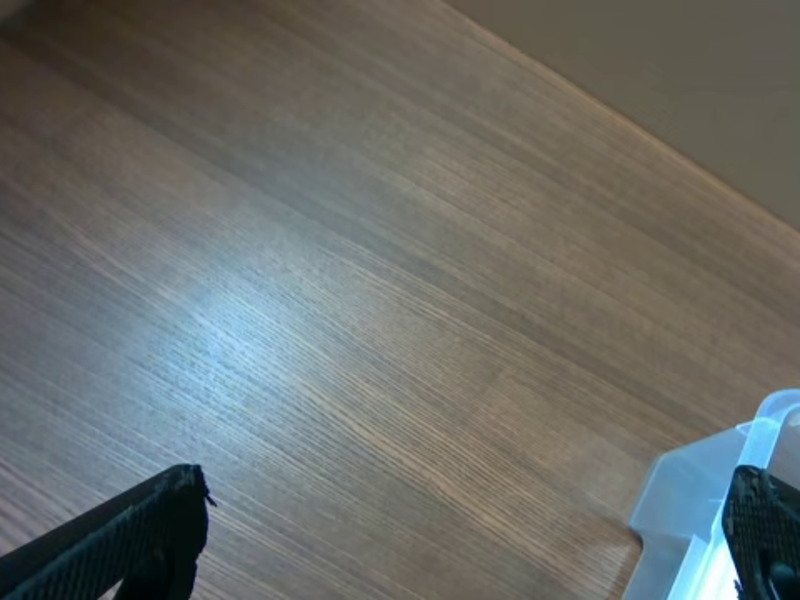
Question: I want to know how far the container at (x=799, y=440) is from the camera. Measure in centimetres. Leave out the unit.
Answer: 31

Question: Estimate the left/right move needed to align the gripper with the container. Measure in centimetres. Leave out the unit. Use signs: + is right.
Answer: 19

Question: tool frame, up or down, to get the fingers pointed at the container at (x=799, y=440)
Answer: down

